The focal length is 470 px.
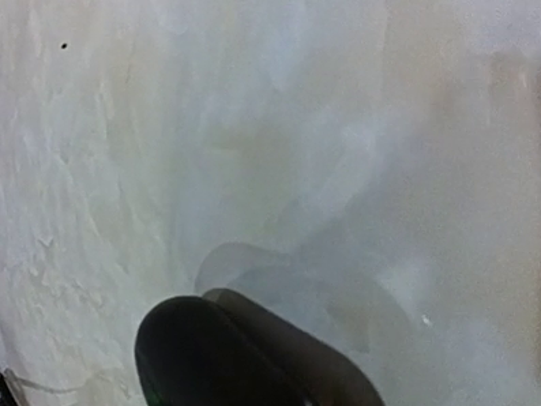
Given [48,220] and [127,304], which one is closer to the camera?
[127,304]

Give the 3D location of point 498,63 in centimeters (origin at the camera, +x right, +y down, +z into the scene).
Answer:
(3.4, -2.0, 6.1)

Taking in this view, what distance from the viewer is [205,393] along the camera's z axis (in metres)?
0.084

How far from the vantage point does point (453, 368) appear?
2.88 inches

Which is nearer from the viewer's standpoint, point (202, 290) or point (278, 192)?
point (278, 192)

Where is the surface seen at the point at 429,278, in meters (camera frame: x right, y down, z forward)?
(0.027, 0.012, 0.075)

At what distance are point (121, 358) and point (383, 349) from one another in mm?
121

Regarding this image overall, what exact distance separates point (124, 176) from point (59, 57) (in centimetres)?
6.7

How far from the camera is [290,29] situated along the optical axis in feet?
0.282

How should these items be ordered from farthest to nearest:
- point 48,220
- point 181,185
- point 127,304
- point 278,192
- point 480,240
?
1. point 48,220
2. point 127,304
3. point 181,185
4. point 278,192
5. point 480,240

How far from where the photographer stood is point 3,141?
0.244 m

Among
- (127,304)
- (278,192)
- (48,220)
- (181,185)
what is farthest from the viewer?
(48,220)

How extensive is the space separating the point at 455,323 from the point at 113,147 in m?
0.115

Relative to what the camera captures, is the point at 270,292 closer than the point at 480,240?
No

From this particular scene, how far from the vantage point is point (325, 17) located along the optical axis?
0.080 meters

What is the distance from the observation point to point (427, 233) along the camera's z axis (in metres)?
0.074

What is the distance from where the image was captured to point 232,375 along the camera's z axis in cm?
8.5

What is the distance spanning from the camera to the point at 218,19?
99 millimetres

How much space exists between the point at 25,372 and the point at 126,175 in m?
0.283

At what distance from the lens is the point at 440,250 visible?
72 millimetres

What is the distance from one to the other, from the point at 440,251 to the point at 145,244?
94mm

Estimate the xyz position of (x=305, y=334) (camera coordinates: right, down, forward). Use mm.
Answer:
(8, 28, 97)

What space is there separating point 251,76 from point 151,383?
0.072 metres
